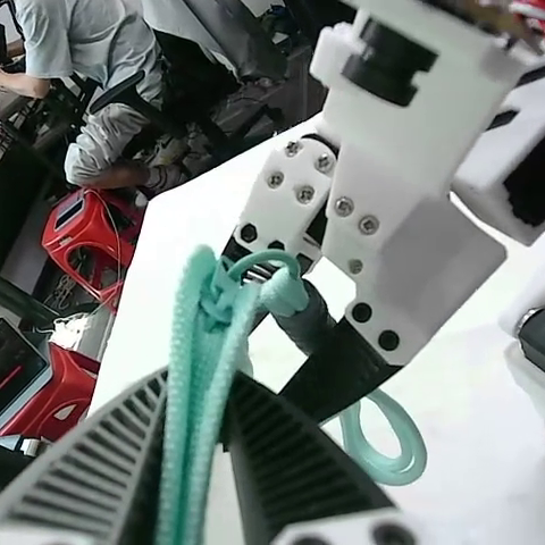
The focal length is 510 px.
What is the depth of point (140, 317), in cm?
75.7
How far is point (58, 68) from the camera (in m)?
1.749
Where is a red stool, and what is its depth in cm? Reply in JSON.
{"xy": [92, 221], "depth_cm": 203.2}
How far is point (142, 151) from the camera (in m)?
2.119
